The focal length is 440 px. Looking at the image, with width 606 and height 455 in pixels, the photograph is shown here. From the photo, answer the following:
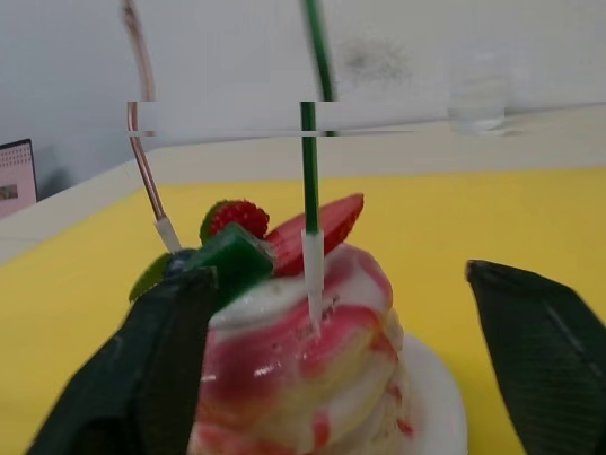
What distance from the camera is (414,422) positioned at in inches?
5.50

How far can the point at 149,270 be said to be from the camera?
140mm

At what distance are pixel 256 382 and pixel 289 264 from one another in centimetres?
3.2

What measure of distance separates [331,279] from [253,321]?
24mm

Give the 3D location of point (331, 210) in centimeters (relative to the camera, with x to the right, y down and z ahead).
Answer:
(0.8, -0.5, 13.0)

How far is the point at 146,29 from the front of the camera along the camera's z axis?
0.820 m

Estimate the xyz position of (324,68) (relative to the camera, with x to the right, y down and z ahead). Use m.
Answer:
(0.033, -0.247, 0.688)

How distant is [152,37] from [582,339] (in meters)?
0.897

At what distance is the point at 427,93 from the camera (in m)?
0.627

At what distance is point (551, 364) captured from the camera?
6.9cm

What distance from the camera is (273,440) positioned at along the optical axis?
107mm

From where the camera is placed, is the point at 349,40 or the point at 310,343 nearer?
the point at 310,343

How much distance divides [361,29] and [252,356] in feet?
2.072

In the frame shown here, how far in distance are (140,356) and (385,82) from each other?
64.9 centimetres

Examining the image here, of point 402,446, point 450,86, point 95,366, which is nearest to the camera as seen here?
point 95,366

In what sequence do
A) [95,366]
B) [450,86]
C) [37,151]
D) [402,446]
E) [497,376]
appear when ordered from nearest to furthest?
[95,366] → [497,376] → [402,446] → [450,86] → [37,151]

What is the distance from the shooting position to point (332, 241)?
0.124 meters

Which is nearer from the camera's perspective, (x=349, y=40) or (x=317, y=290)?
(x=317, y=290)

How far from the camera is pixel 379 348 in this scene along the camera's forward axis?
11.9 cm

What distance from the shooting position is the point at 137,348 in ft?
0.221

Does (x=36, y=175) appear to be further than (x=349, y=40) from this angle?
Yes

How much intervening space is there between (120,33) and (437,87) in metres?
0.612

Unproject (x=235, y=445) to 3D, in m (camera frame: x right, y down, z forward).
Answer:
(-0.017, 0.053, 0.108)
